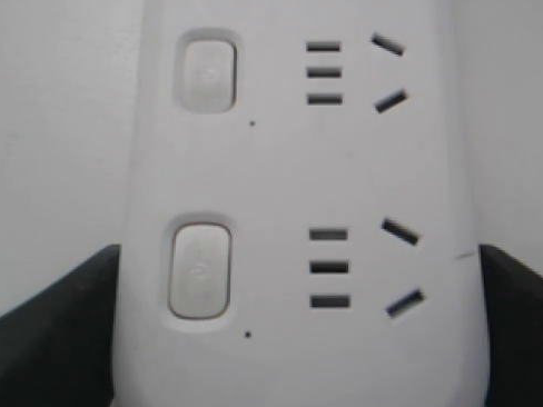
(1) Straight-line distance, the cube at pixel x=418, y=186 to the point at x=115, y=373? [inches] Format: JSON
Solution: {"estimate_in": null}
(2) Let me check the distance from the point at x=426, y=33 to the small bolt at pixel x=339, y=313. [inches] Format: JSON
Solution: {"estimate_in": null}
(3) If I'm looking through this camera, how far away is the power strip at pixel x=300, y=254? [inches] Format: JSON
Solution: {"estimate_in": 4.3}
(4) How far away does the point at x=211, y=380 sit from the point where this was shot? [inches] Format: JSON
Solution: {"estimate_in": 4.1}
